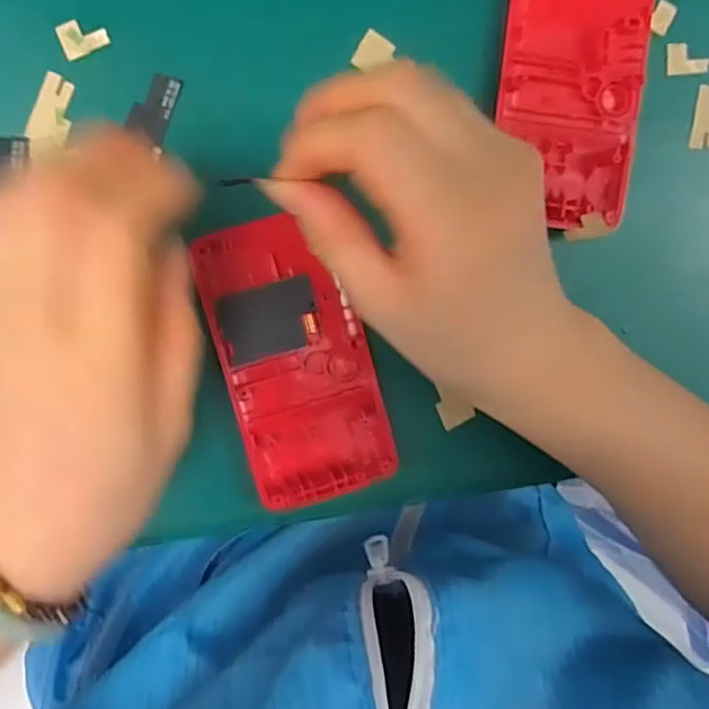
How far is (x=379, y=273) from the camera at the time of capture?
0.704 ft

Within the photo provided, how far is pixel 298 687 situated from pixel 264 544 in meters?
0.116

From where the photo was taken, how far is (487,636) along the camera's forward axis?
0.253 meters

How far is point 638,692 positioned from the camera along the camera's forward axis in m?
0.261

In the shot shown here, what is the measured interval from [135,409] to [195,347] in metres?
0.033

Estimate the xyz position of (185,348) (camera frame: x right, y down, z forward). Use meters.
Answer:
(-0.054, -0.002, 0.199)

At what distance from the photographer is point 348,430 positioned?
0.959 ft

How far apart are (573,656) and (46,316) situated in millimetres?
235

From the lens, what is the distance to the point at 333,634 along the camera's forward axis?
0.242m

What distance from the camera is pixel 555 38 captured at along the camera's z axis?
11.53 inches

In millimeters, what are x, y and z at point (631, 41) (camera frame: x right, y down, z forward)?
(111, -132, 303)

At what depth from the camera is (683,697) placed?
0.259 meters

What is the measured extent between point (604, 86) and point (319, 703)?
26.9cm

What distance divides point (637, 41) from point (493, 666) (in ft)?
0.849

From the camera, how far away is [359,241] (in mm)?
212

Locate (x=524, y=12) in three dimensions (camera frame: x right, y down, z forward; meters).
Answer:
(0.065, -0.139, 0.286)

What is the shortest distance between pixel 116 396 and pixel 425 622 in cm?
13.2

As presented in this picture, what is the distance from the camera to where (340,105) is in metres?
0.195
